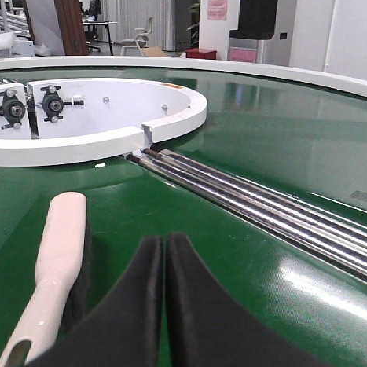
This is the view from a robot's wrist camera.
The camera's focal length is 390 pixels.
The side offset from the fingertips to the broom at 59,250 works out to 0.08 meters to the left.
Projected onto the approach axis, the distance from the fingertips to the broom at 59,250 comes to 0.18 meters.
